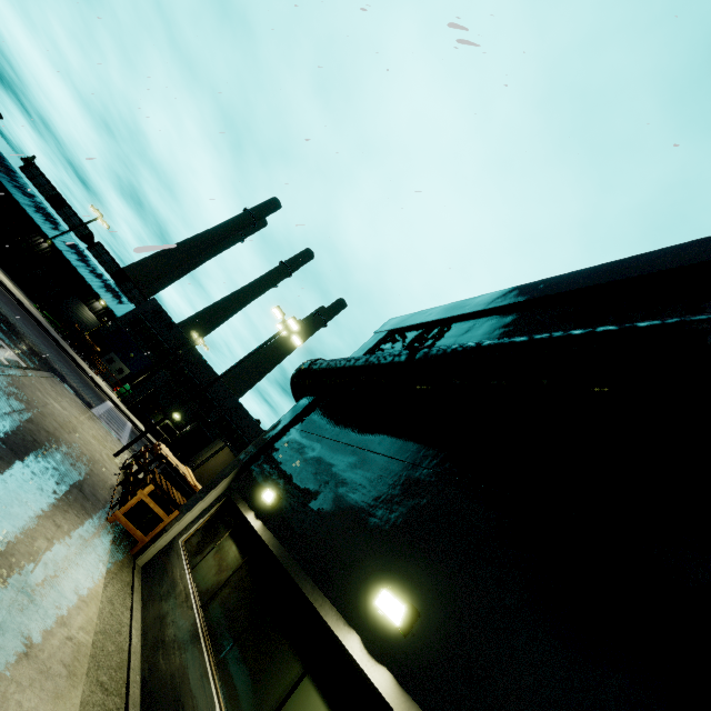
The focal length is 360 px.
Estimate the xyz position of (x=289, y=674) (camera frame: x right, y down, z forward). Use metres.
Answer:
(-0.79, 3.83, 4.26)

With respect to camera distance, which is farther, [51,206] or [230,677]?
[51,206]

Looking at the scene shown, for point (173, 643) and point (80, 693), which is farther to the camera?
point (173, 643)

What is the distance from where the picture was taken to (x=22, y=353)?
1659cm

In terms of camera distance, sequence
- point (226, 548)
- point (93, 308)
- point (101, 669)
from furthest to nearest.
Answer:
1. point (93, 308)
2. point (226, 548)
3. point (101, 669)

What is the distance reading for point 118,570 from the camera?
7.79 m

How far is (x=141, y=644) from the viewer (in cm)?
617

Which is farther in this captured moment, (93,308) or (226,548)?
(93,308)

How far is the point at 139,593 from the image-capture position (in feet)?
25.0

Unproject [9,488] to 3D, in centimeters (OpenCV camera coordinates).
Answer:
(-608, 233, 625)

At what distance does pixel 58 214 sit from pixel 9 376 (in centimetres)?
5176

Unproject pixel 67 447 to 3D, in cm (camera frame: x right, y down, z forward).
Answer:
(-865, 275, 1067)

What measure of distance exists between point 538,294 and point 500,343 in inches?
160

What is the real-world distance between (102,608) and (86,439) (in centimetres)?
908

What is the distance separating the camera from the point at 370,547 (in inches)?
199

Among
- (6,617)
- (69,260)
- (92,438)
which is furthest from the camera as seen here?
(69,260)

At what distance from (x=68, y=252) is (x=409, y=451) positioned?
52.6 metres

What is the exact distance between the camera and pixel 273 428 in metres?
11.3

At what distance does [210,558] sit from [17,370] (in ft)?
34.6

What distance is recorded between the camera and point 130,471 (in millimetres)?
12508

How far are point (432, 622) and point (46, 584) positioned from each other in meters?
5.48

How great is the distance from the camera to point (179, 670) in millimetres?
5156

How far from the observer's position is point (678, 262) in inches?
242
